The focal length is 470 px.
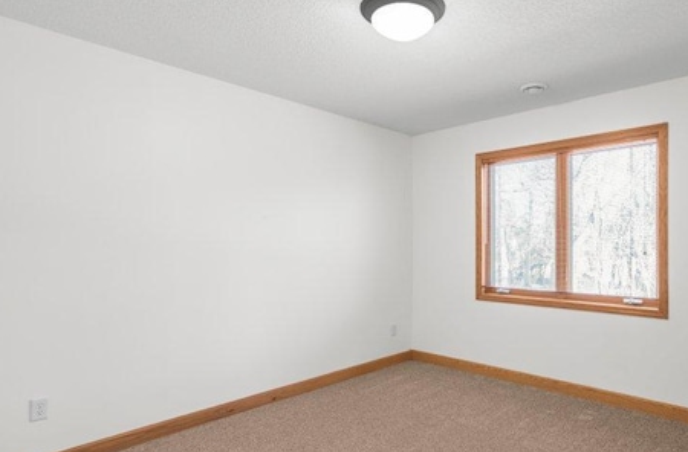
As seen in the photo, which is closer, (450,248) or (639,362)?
(639,362)

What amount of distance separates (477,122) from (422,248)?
1.39 meters

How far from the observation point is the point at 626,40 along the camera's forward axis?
2.61 metres

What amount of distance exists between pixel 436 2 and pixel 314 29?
733 mm

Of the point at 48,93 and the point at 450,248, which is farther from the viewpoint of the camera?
the point at 450,248

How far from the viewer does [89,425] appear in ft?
9.55

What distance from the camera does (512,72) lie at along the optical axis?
317 cm

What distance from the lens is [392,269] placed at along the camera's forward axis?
15.8 feet

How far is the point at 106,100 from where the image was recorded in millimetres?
3085

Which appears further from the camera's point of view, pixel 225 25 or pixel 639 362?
pixel 639 362

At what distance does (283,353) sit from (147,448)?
46.8 inches

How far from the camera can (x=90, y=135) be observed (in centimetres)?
302

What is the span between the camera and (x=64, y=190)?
2.91 m

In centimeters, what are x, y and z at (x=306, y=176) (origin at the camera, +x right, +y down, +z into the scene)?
(-30, -42, 415)

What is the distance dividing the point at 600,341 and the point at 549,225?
106 cm

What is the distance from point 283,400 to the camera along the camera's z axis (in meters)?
3.79

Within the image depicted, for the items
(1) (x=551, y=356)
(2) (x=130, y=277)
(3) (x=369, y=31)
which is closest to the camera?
(3) (x=369, y=31)

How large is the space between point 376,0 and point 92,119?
72.7 inches

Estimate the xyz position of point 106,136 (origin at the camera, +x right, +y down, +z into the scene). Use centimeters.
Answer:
(-141, -53, 307)

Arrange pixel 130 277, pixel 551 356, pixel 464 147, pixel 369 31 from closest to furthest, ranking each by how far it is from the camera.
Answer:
pixel 369 31 < pixel 130 277 < pixel 551 356 < pixel 464 147

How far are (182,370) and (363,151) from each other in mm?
2505

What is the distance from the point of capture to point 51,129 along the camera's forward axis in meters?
2.88

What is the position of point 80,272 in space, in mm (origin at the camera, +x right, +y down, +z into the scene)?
(-1509, 281, 2938)
